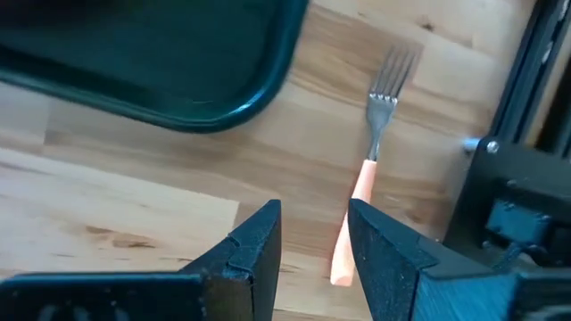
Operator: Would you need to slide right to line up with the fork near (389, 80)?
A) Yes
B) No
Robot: A
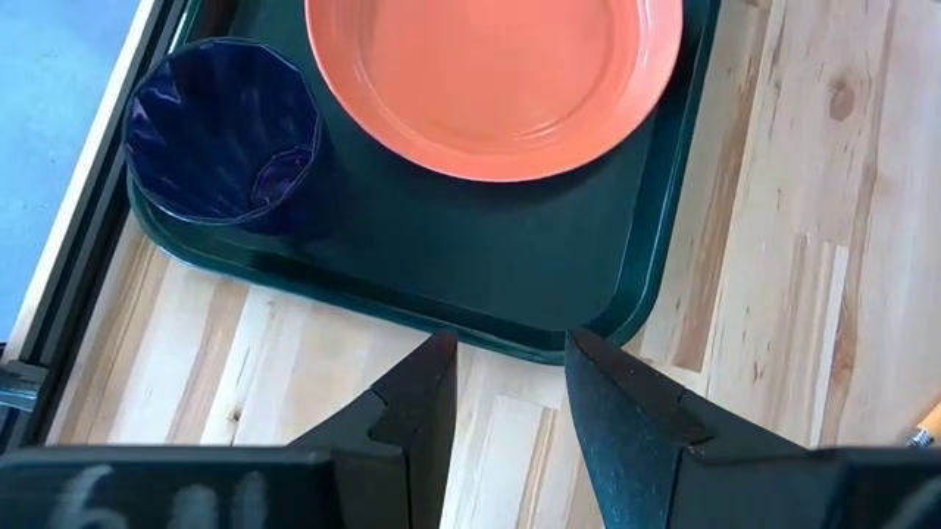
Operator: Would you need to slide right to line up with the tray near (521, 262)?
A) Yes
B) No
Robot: A
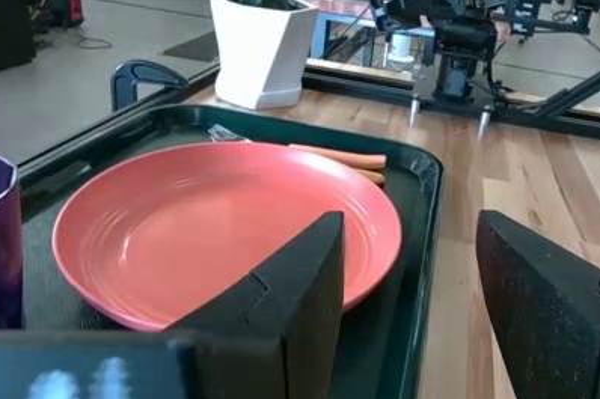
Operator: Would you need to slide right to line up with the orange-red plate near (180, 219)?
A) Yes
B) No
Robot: B
